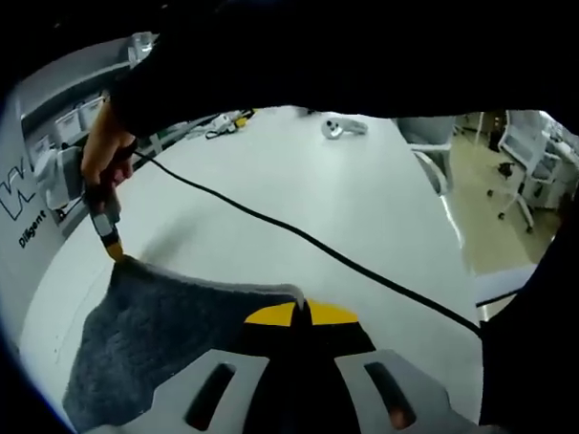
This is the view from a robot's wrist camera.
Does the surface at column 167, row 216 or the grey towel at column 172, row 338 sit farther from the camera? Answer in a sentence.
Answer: Of the surface at column 167, row 216 and the grey towel at column 172, row 338, the one with the larger depth is the surface at column 167, row 216.
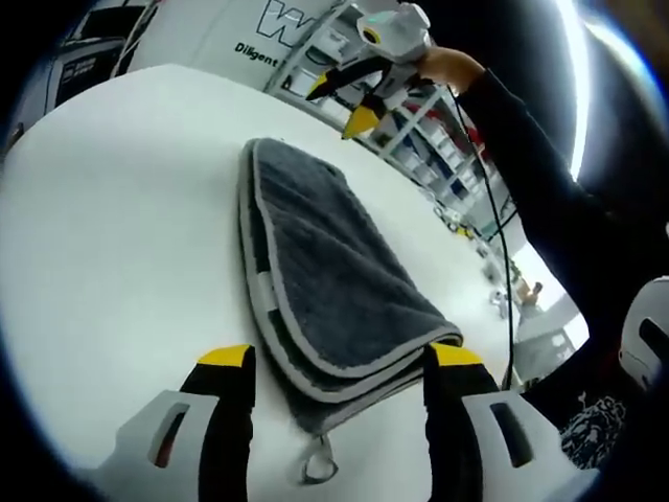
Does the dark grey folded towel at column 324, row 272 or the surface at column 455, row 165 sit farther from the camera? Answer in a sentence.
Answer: Of the dark grey folded towel at column 324, row 272 and the surface at column 455, row 165, the one with the larger depth is the surface at column 455, row 165.
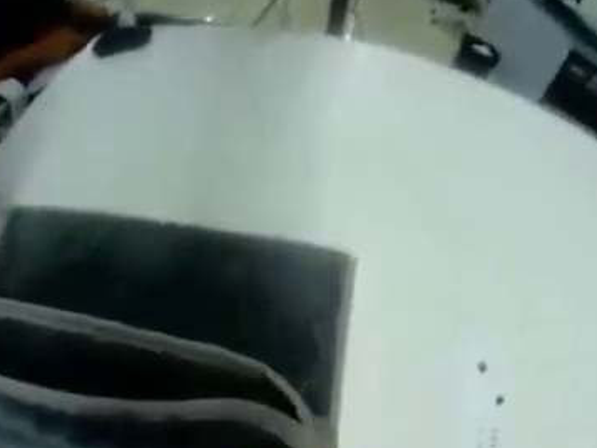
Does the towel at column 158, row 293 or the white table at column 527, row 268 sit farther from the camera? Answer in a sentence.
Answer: Of the towel at column 158, row 293 and the white table at column 527, row 268, the one with the larger depth is the white table.
